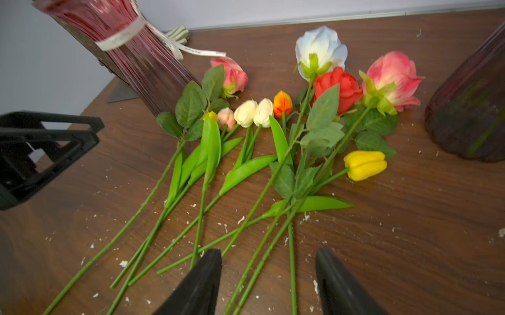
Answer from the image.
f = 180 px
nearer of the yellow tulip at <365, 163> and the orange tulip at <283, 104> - The yellow tulip
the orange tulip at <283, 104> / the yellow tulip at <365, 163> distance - 6 inches
